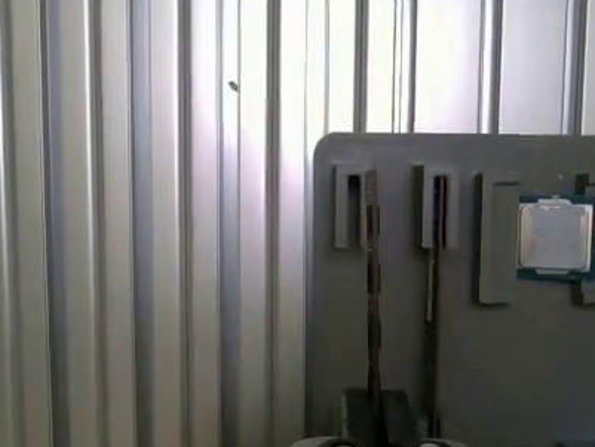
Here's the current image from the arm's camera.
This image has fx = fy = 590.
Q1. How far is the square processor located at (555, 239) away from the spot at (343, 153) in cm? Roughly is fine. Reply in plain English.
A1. A string stretched from the square processor located at (555, 239) to the spot at (343, 153) would measure 10 centimetres.

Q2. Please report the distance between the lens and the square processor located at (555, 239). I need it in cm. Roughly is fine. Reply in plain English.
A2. The square processor located at (555, 239) lies at roughly 25 centimetres from the camera.

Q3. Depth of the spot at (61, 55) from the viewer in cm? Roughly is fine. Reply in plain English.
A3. The spot at (61, 55) sits 27 centimetres from the camera.

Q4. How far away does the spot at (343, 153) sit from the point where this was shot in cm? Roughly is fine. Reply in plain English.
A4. Along the camera's viewing axis, the spot at (343, 153) is 26 centimetres out.

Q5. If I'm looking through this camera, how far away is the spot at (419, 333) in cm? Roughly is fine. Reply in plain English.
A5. The spot at (419, 333) appears at a camera distance of 26 centimetres.

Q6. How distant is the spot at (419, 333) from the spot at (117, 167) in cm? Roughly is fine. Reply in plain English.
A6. Measured in 3D, the distance from the spot at (117, 167) to the spot at (419, 333) is 16 centimetres.

